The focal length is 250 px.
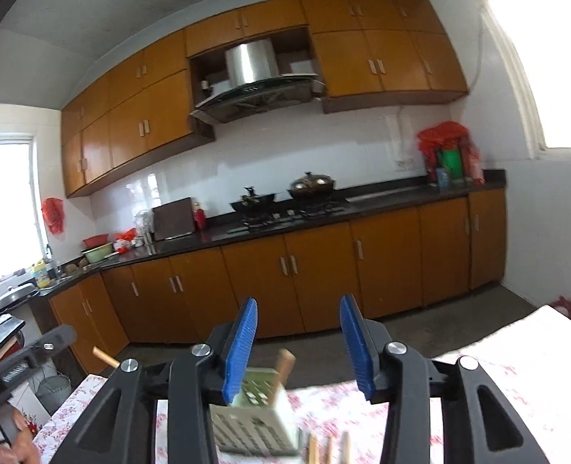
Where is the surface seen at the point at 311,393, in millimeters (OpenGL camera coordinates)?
(42, -286, -371)

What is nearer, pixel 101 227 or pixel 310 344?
pixel 310 344

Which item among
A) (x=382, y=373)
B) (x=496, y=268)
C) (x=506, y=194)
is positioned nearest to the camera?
(x=382, y=373)

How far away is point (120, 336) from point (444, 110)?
337.3 centimetres

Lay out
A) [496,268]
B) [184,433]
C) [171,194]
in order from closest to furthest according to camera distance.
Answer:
[184,433], [496,268], [171,194]

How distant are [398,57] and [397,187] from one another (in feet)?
3.358

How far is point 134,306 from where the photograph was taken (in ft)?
5.299

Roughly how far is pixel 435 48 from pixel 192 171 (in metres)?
2.206

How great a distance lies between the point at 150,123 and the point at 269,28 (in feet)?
3.610

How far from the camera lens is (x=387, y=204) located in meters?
1.330

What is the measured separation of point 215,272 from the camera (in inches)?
58.23

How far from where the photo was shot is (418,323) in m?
1.333

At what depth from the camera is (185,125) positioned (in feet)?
4.982

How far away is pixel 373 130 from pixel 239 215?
4.178 ft

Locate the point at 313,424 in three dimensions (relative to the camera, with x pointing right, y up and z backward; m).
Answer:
(0.039, -0.302, -0.304)

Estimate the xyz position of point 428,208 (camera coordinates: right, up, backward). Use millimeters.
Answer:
(833, 144, -1285)

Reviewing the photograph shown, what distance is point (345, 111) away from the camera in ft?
5.767

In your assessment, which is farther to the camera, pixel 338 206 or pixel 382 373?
pixel 338 206

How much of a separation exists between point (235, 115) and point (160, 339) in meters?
1.827

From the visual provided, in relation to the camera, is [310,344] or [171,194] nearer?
[310,344]

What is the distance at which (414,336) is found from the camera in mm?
1232

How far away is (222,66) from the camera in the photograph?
5.538 ft

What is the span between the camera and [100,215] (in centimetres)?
216.2
